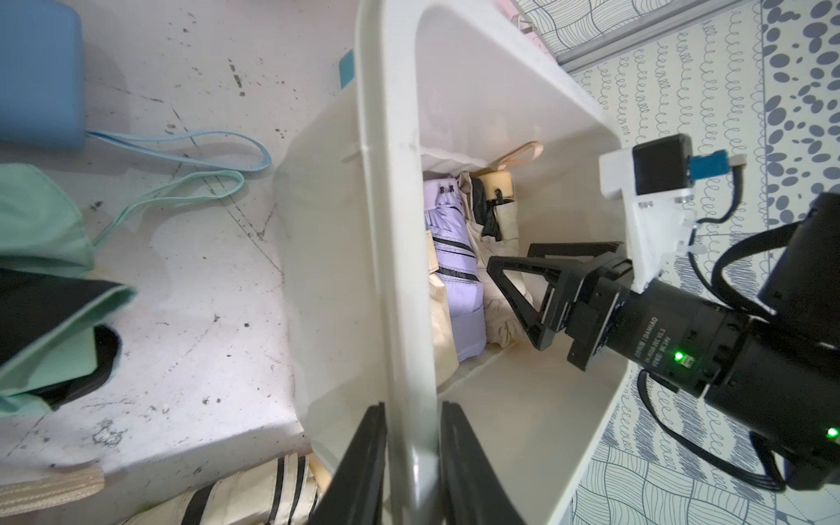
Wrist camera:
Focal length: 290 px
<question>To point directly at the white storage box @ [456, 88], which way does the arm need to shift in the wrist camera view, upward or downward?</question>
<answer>Up, as the camera sees it.</answer>
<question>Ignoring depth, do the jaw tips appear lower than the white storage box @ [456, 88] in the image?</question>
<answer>Yes.</answer>
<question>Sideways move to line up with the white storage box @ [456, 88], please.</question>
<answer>2.0 centimeters right or so.</answer>
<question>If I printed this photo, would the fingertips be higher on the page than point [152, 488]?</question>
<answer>Yes.</answer>
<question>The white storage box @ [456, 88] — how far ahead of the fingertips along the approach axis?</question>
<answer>Close to 9.3 centimeters.</answer>
